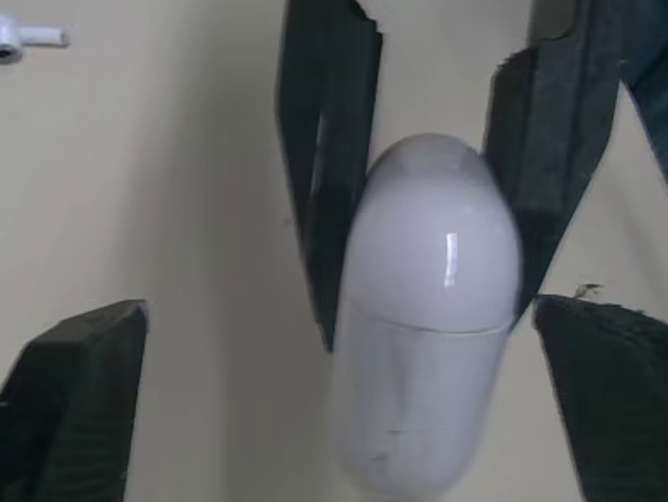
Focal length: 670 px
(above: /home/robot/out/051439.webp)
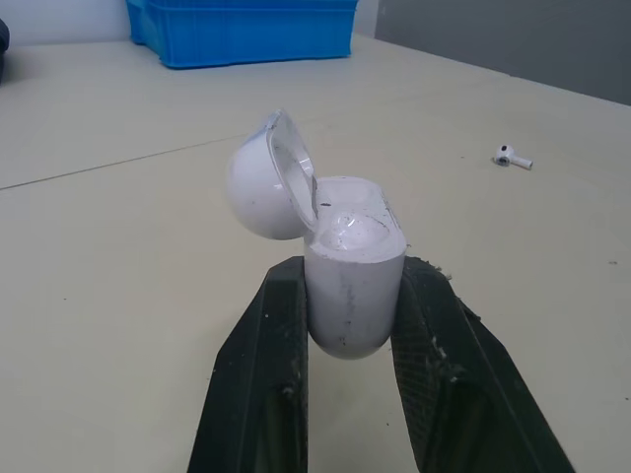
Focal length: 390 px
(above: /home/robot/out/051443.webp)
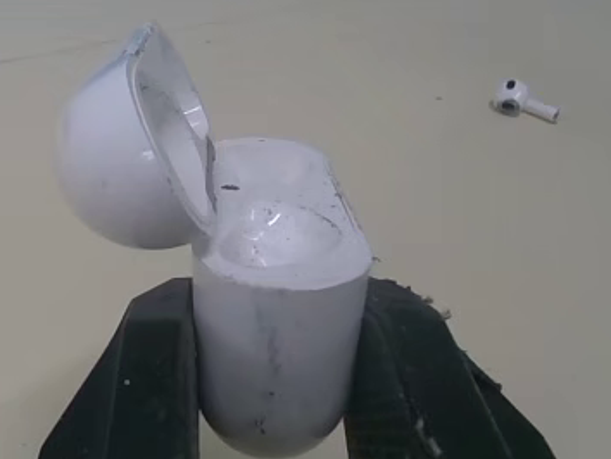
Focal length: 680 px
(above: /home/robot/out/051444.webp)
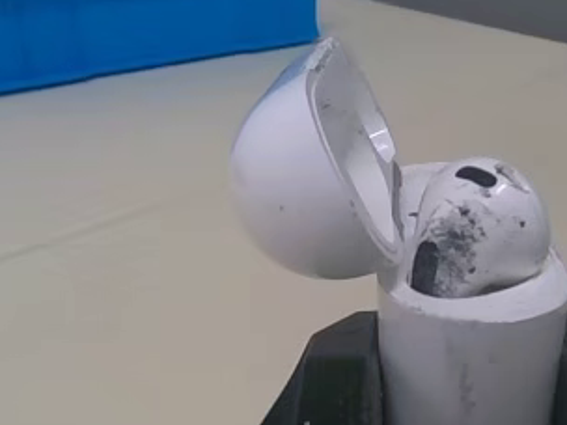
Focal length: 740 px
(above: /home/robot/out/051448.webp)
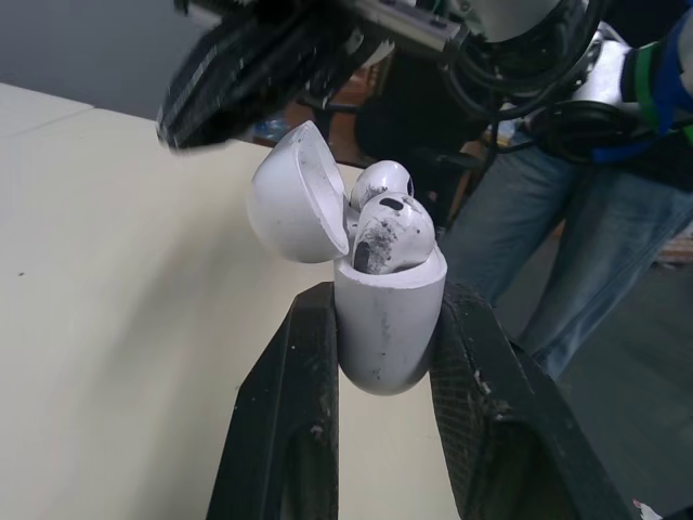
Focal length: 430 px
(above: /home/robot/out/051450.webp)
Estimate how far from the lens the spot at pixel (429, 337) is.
Around 7.7 cm.

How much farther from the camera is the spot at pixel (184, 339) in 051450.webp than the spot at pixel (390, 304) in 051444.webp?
14.3 cm.

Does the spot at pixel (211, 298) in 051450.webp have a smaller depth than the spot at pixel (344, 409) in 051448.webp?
No.

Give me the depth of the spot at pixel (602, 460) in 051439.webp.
Around 8.1 cm.

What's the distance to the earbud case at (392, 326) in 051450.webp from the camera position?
Around 7.3 cm.

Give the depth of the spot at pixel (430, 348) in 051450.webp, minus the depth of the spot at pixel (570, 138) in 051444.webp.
-26.6 cm.

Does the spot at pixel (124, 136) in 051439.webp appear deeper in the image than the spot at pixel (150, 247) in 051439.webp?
Yes.

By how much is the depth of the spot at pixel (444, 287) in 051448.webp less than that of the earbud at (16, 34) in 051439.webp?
15.7 cm.

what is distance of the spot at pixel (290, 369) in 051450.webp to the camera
Around 6.5 cm.

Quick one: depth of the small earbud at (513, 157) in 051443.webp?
Around 33.0 cm.

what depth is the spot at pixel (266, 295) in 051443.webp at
Around 7.3 cm.

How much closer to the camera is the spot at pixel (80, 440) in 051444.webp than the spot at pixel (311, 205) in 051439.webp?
3.5 cm.

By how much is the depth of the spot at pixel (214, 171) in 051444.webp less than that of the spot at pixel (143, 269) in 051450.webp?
18.5 cm.

